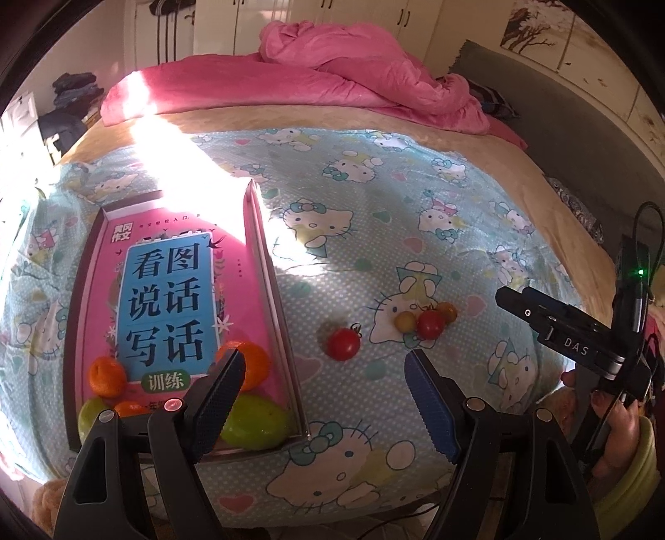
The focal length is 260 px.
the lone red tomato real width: 34 mm.
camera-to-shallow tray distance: 236 mm.
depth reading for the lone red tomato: 223 mm.
